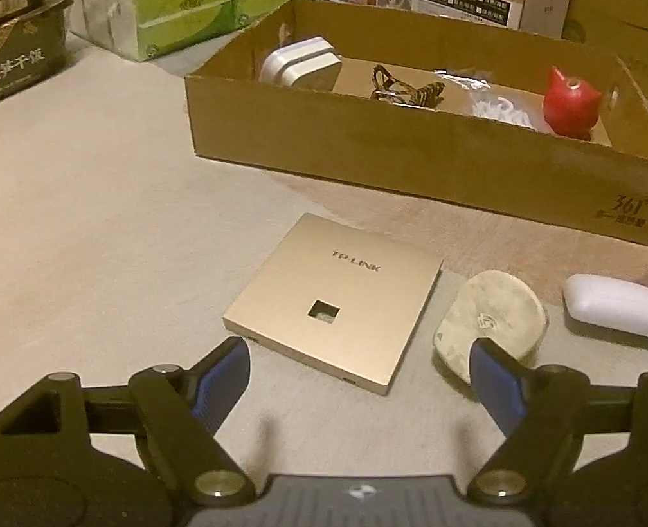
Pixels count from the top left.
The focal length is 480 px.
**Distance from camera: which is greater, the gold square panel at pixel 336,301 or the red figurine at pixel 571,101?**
the red figurine

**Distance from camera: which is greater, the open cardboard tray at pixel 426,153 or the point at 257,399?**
the open cardboard tray at pixel 426,153

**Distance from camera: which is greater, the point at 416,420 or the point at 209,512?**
the point at 416,420

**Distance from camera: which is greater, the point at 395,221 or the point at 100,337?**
the point at 395,221

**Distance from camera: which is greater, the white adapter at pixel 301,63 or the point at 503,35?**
the point at 503,35

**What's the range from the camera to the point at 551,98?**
12.5 inches

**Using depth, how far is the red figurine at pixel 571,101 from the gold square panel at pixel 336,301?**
9.1 inches

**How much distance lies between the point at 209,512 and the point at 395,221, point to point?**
9.7 inches

